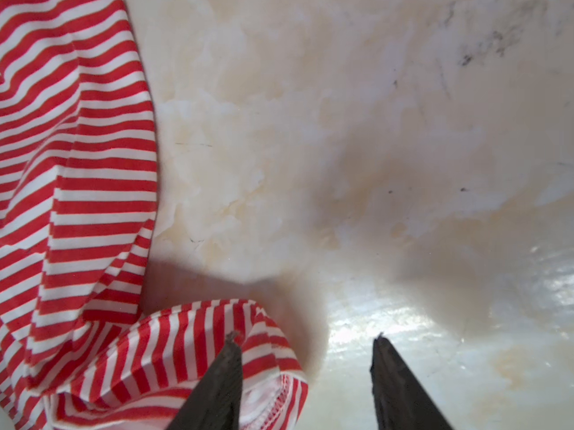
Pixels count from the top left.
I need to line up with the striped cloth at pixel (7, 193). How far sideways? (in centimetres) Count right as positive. -16.7
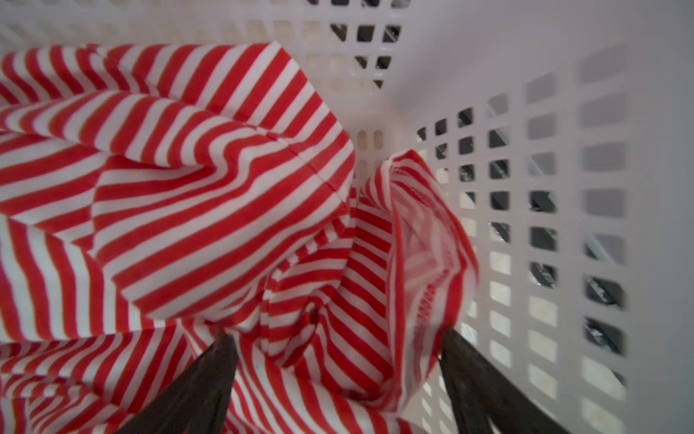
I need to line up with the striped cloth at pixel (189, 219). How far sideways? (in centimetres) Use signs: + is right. -6.2
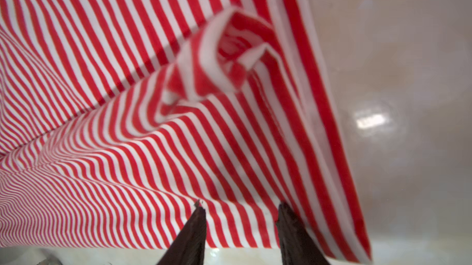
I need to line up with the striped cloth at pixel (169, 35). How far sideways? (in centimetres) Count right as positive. -3.4
